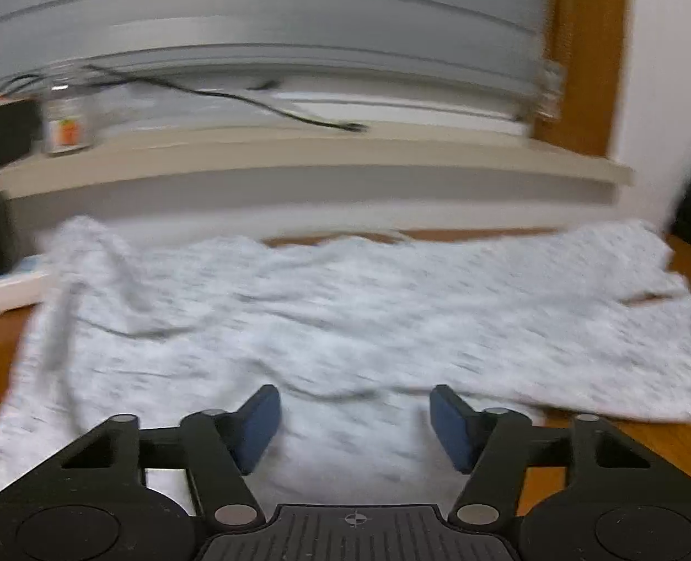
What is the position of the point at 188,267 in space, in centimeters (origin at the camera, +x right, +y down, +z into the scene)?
(-12.8, -1.1, 32.5)

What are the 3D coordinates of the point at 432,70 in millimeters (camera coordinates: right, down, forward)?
(107, -261, 466)

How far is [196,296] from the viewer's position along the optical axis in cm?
28.9

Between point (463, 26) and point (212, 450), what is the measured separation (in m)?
0.547

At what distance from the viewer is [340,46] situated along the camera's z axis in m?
0.420

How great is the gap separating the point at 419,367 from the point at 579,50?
1.659 ft

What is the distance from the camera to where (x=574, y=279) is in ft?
1.236

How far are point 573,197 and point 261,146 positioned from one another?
0.456 meters

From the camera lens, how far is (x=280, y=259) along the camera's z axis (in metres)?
0.351

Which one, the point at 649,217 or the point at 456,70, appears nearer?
the point at 456,70

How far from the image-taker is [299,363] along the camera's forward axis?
0.770 feet

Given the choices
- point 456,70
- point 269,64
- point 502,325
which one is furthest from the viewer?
point 456,70

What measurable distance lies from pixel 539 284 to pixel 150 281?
0.336 meters

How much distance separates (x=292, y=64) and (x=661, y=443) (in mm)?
483

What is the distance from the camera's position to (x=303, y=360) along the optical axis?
0.238 m

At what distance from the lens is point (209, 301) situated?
11.24 inches

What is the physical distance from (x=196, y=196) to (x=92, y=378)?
0.217 meters

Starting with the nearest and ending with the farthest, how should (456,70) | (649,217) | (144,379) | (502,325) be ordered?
(144,379), (502,325), (456,70), (649,217)

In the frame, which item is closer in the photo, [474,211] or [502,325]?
[502,325]

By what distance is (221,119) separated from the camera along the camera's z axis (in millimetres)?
385

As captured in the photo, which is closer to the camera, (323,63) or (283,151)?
(283,151)

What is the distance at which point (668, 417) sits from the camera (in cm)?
21.6

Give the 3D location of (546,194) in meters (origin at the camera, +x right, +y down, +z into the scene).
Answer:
(0.277, -0.120, 0.522)
